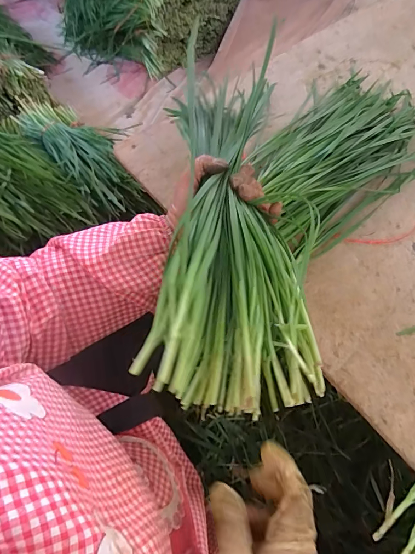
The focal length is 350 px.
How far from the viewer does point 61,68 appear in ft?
3.836

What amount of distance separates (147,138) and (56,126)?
46.3 centimetres

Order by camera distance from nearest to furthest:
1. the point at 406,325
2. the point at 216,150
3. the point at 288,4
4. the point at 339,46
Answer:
the point at 216,150 → the point at 406,325 → the point at 339,46 → the point at 288,4

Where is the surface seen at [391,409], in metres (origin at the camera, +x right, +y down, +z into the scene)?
(0.200, 0.140, 0.381)

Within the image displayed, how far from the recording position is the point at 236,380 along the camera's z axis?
0.282m

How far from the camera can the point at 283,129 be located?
53.3cm

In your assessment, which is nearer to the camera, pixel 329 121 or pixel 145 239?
pixel 145 239

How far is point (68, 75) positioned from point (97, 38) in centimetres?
16.5

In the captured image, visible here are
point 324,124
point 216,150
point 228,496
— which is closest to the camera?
point 228,496

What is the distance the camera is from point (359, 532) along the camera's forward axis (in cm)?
59.9

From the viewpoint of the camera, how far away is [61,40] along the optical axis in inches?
50.44

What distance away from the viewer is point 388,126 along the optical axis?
1.646 feet

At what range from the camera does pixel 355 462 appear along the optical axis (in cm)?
64.4

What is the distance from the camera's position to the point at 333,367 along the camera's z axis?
15.70 inches

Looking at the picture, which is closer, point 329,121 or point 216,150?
point 216,150

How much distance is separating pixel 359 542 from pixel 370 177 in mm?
583

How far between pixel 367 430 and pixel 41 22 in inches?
67.05

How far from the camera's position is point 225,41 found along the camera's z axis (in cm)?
111.5

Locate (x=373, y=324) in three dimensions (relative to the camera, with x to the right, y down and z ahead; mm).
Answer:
(201, 54, 417)

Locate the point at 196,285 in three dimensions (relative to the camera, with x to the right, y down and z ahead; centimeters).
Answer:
(-0.8, 0.5, 27.8)

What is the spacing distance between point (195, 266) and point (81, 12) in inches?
51.51

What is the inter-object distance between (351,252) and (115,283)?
1.014 feet

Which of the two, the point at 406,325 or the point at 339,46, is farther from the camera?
the point at 339,46
